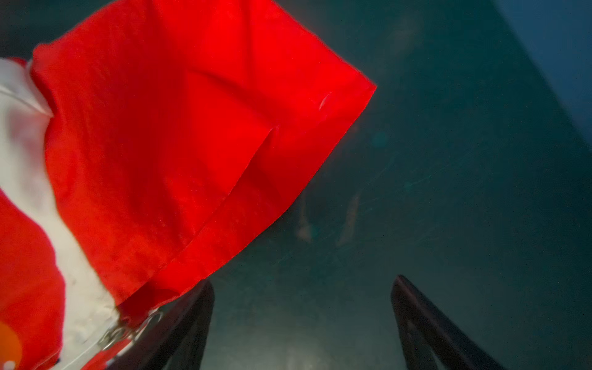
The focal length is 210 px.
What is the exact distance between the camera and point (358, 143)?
0.742 ft

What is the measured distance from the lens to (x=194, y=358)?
0.084 m

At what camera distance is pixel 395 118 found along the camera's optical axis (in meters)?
0.237

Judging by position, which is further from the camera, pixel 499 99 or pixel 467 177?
pixel 499 99

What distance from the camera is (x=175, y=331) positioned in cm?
7.4

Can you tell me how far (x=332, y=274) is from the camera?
188 mm

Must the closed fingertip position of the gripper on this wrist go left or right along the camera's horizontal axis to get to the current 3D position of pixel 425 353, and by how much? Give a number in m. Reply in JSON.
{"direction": "right", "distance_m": 0.045}

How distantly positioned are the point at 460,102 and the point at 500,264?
169 mm

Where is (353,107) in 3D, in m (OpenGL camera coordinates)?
(0.062, 0.071, -0.234)

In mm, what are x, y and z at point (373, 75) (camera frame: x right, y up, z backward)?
(93, 113, -253)

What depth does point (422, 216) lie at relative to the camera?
0.207m

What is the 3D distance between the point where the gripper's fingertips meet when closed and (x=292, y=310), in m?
0.103

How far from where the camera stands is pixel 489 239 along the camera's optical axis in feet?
0.668

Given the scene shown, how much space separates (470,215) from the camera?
0.687ft

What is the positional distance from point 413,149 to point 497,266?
0.424 feet

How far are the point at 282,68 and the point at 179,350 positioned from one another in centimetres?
23.2

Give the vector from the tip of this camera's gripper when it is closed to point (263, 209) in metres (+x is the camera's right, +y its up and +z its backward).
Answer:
(-0.031, 0.021, -0.100)

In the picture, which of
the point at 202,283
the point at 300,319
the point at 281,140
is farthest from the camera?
the point at 281,140

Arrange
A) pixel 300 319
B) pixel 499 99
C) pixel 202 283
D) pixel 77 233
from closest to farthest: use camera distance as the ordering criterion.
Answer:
pixel 202 283
pixel 77 233
pixel 300 319
pixel 499 99

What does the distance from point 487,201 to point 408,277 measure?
0.116m

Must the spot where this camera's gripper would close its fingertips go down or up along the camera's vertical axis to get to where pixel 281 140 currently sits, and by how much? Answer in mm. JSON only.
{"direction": "up", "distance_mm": 84}

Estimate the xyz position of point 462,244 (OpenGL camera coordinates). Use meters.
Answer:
(0.159, -0.063, -0.201)

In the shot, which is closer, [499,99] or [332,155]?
[332,155]

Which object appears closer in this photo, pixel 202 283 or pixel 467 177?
pixel 202 283

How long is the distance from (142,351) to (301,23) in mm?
317

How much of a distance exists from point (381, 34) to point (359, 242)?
25.0 cm

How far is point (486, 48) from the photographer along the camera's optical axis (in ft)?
0.902
